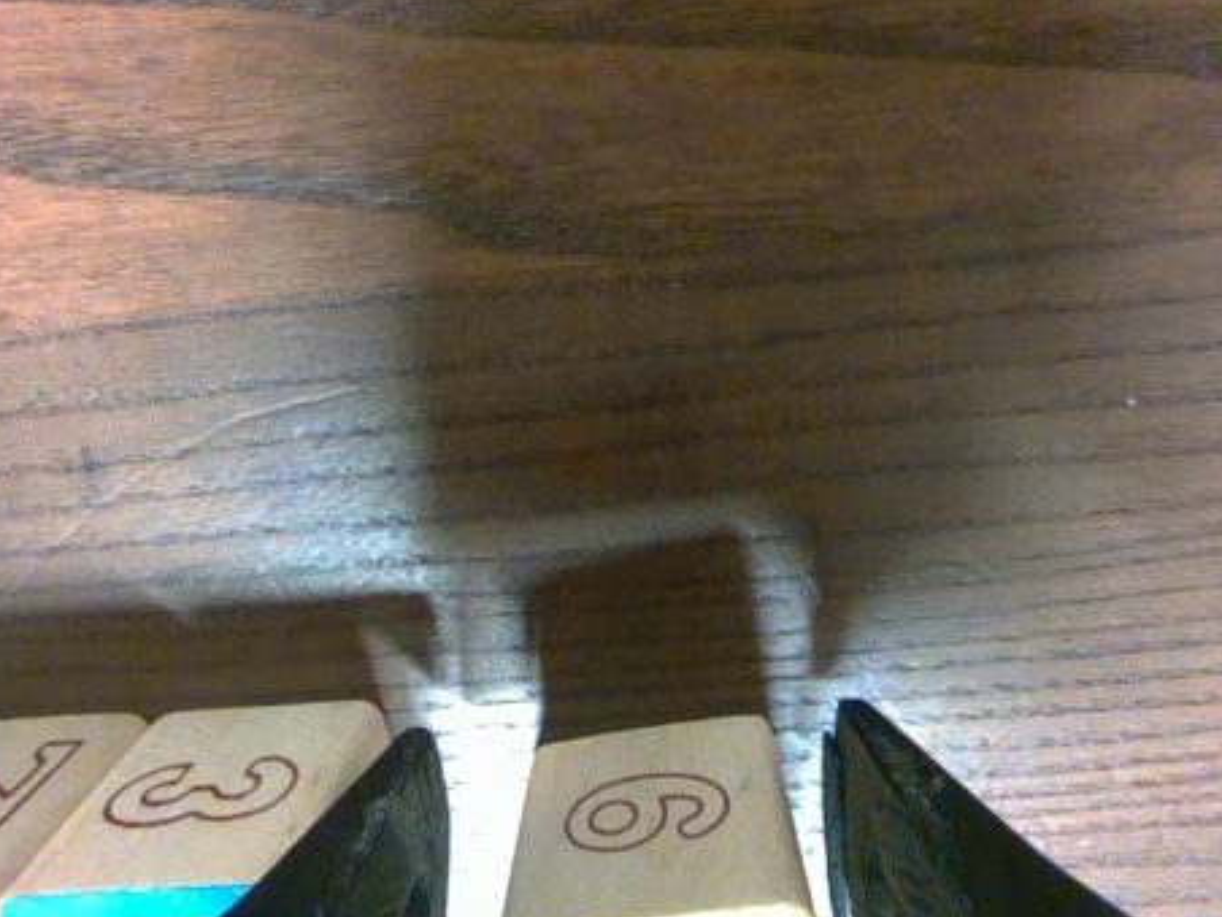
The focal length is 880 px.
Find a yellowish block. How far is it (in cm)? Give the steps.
Location: (650, 829)
Endpoints: (517, 838), (793, 838)
Size in the image = 793 - 517 = 276 px
Actual size ≈ 2.8 cm
Depth = focal length · actual size / size in the image = 880 · 2.8 / 276 = 8.9 cm
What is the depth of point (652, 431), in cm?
9.7
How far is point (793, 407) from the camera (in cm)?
9.6
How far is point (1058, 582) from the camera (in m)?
0.10
